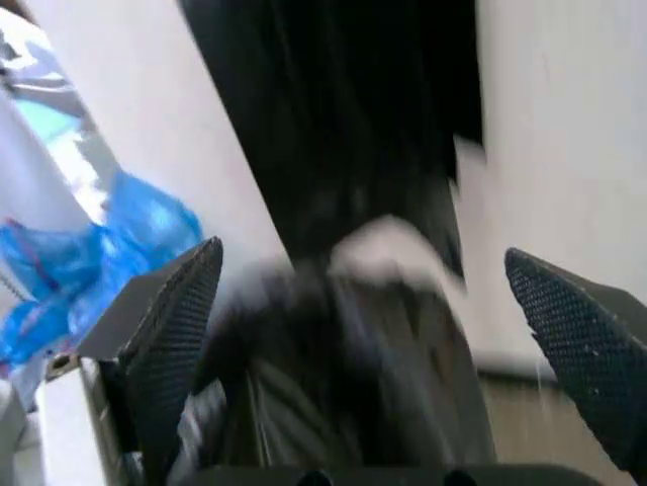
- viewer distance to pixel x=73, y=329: 0.626 m.
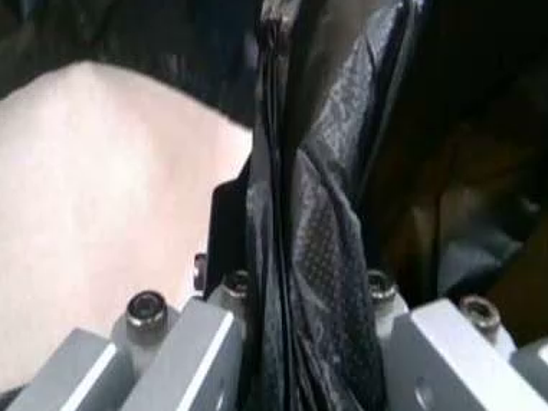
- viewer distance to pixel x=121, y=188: 0.415 m.
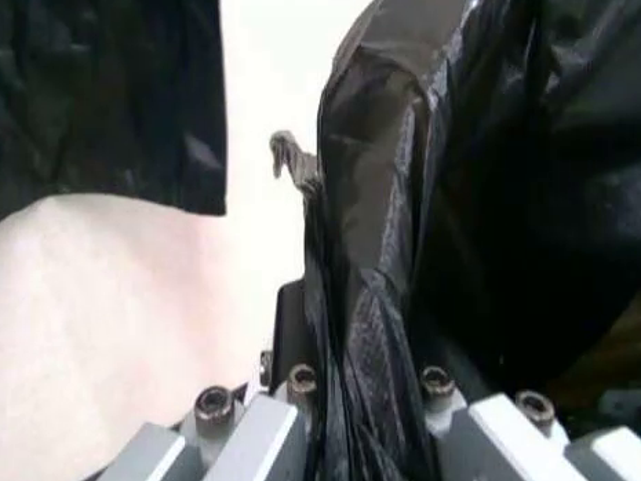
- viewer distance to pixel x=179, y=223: 0.465 m.
